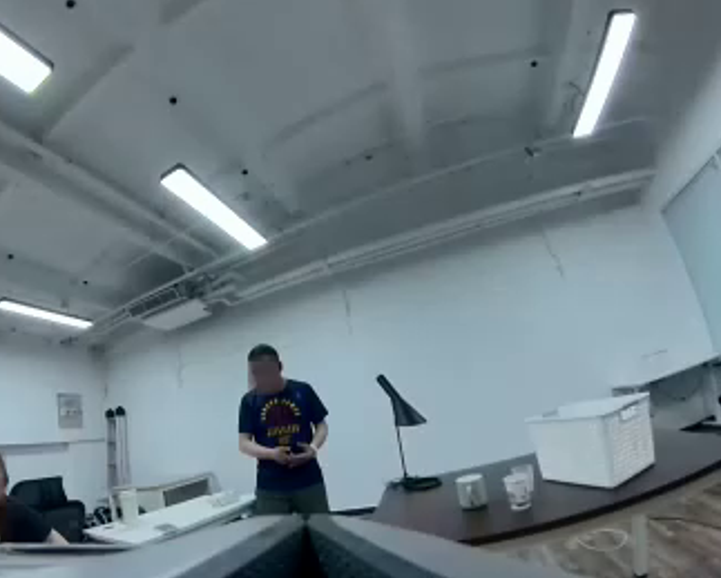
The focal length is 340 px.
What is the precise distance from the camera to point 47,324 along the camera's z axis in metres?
3.470

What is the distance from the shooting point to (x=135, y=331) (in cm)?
461.9

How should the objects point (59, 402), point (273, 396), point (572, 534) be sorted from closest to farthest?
point (572, 534) < point (273, 396) < point (59, 402)

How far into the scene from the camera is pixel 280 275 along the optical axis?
3586 mm

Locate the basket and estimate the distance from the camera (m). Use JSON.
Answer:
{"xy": [601, 440], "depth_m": 0.757}

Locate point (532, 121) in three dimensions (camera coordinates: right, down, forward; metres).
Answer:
(1.902, -1.875, 3.505)

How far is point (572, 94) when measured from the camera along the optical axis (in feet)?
10.086

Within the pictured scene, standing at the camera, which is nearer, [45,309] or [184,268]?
[45,309]

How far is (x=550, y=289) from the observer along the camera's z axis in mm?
3497

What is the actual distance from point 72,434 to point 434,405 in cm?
511.9

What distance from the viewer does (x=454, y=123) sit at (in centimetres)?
359.7

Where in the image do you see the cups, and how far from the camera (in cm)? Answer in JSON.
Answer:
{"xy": [521, 492], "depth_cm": 78.4}

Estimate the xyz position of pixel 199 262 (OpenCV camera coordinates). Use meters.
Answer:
(-1.955, -0.379, 3.868)

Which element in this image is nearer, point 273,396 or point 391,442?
point 273,396

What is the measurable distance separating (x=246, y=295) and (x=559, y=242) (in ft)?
11.898

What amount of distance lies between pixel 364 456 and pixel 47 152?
13.361 feet

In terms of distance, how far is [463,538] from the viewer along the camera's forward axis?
2.222 feet

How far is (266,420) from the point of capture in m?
1.617

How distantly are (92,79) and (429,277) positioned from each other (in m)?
3.599
